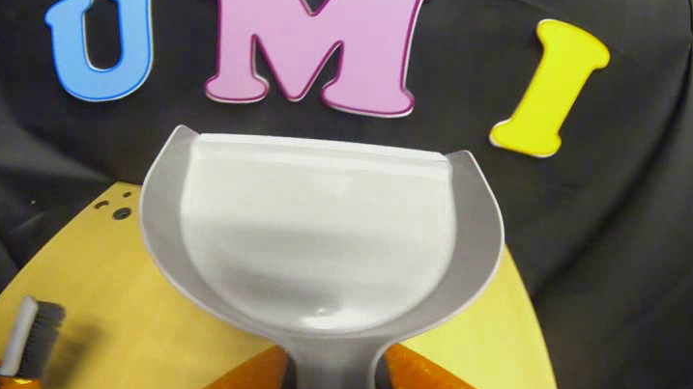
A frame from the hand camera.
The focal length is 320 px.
Find the difference in distance from the camera, the spot at x=471, y=65 versus the dustpan at pixel x=320, y=236. Reply in plain English.

The spot at x=471, y=65 is farther from the camera than the dustpan at pixel x=320, y=236 by 13.1 centimeters.

Find the difference in distance from the camera, the spot at x=83, y=179 versus the spot at x=447, y=42. Reply in plain English.

The spot at x=83, y=179 is farther from the camera than the spot at x=447, y=42 by 17.6 centimeters.

Find the difference in distance from the camera, the spot at x=201, y=45 versus the spot at x=264, y=220. Reply in plain English.

The spot at x=201, y=45 is farther from the camera than the spot at x=264, y=220 by 12.2 centimeters.

Find the difference in distance from the camera, the spot at x=213, y=33 versus the spot at x=411, y=294. Reply in plain English.

The spot at x=213, y=33 is farther from the camera than the spot at x=411, y=294 by 13.0 centimeters.

Between the spot at x=411, y=294 and the dustpan at pixel x=320, y=236, how far is it? Reply in plain English.

The vector from the dustpan at pixel x=320, y=236 to the spot at x=411, y=294 has a length of 6.5 centimeters.

The spot at x=471, y=65 and the spot at x=264, y=220: distance? Reply in plain English.

Straight-line distance, the spot at x=471, y=65 to the spot at x=264, y=220: 30.0 centimeters.

What is the distance between the spot at x=201, y=45 and the spot at x=83, y=179, measured point to point? Reply in plain English.

The estimated distance from the spot at x=83, y=179 to the spot at x=201, y=45 is 43.7 centimeters.

how far is the spot at x=447, y=42 from the spot at x=213, y=33 in real life
Reply in plain English.

Measured point to point, the spot at x=213, y=33 and the spot at x=447, y=42 are 26.7 centimeters apart.

